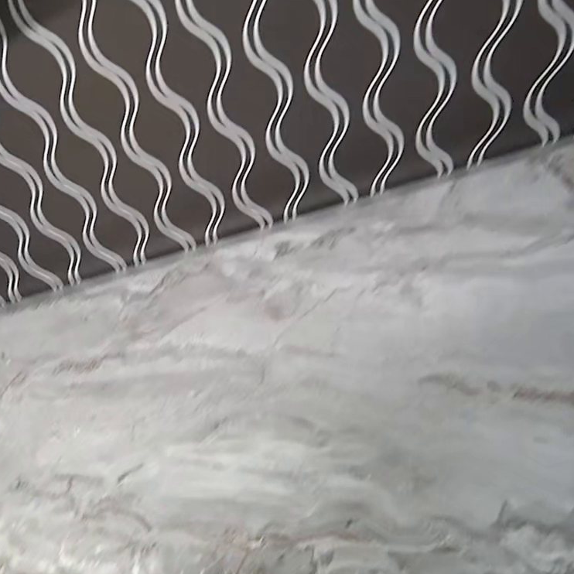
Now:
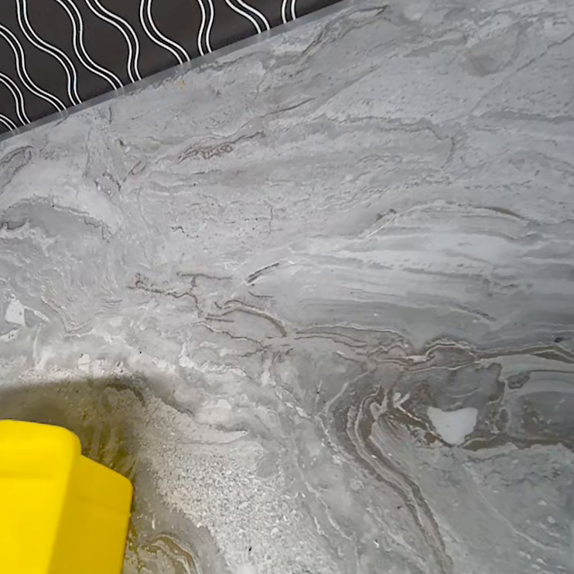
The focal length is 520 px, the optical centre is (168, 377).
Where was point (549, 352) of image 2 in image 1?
[344, 534]
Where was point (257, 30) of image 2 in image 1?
[116, 269]
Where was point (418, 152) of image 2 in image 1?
[240, 374]
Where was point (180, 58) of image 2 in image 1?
[54, 286]
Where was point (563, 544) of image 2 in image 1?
out of view
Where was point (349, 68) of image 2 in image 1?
[186, 306]
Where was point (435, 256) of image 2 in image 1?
[259, 458]
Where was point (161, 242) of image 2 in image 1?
[39, 447]
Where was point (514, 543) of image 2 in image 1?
out of view
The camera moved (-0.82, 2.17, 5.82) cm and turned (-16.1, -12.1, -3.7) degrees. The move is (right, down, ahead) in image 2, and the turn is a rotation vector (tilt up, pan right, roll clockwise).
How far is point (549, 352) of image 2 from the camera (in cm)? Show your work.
In image 1: (344, 534)
Lens distortion: small, but non-square pixels can throw off triangulation
Depth by eye ≈ 23.9 cm
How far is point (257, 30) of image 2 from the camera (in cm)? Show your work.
In image 1: (116, 269)
Lens distortion: small, but non-square pixels can throw off triangulation
Depth by eye ≈ 46.5 cm
